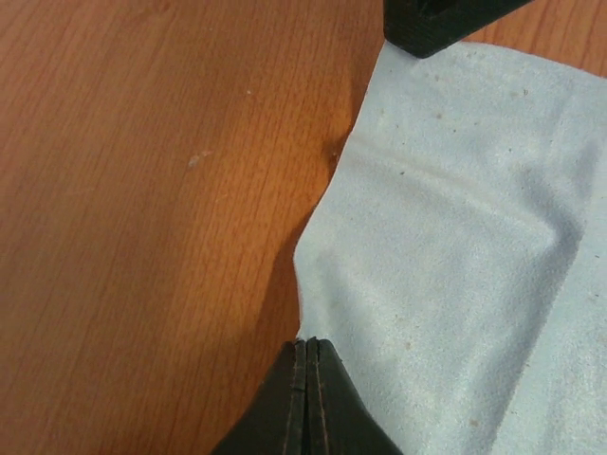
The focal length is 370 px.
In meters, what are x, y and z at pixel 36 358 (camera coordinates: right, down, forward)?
(-0.082, 0.041, 0.115)

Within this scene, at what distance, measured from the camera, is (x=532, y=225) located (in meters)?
0.108

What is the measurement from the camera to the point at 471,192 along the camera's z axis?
4.42 inches

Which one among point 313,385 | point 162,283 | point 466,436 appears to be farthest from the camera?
point 162,283

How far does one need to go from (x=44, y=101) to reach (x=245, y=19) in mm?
82

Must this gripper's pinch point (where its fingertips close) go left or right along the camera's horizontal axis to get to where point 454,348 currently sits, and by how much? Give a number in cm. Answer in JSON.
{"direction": "right", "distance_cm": 4.1}

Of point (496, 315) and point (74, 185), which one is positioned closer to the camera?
point (496, 315)

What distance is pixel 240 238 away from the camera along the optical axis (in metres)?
0.118

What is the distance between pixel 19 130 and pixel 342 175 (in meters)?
0.121

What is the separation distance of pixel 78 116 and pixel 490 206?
0.479ft

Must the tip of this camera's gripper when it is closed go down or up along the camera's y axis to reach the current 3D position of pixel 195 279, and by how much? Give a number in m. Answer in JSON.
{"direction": "up", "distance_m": 0.019}

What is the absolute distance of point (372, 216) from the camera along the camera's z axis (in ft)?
0.374

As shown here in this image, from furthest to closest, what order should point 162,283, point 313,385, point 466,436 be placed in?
point 162,283 → point 466,436 → point 313,385

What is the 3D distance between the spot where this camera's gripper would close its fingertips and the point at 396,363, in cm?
2.7

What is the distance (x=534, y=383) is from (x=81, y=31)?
0.649 feet

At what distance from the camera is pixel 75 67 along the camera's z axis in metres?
0.142

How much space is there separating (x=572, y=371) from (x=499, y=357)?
1.9 centimetres

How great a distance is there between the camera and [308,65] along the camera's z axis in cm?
13.2

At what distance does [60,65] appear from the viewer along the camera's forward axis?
0.143 metres

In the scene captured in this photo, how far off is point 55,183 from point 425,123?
12.8 centimetres

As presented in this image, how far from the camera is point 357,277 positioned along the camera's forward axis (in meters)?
0.109

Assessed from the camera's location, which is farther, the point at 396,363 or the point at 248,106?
the point at 248,106

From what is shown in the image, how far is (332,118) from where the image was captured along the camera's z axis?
12.6 cm

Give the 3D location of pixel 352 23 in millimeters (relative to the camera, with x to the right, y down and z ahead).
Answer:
(19, -75, 135)

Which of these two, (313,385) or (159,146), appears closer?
(313,385)

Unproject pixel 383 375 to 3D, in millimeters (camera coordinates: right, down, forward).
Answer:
(23, 41, 102)

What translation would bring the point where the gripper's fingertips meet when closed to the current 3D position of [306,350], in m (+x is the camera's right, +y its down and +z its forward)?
(0.000, -0.006, -0.006)
